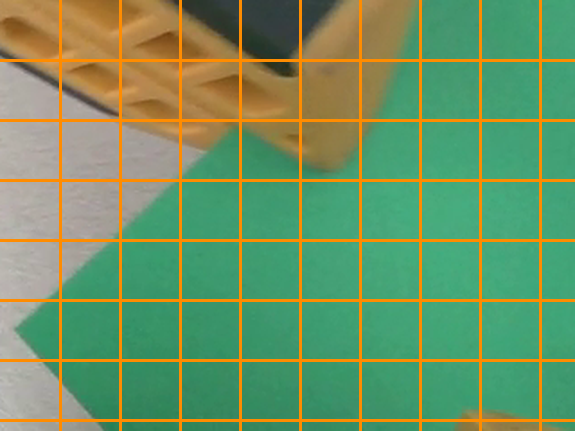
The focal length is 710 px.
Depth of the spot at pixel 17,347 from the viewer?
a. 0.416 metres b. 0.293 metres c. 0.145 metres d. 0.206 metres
c.
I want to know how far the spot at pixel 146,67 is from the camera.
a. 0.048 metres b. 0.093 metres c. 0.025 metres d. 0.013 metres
b.
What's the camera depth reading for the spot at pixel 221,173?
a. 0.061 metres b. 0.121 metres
b.
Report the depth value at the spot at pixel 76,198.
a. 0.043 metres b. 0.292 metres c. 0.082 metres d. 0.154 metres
d.
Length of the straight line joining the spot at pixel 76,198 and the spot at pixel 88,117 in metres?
0.020 metres
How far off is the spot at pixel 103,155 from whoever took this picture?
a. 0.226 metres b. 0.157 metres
b.
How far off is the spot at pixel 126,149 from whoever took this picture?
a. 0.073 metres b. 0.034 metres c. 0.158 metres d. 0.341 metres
c.
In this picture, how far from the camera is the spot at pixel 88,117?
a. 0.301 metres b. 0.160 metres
b.
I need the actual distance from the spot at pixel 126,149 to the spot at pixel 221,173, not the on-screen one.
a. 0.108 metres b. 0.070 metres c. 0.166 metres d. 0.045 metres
d.
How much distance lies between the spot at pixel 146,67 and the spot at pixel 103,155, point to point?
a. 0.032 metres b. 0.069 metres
b.
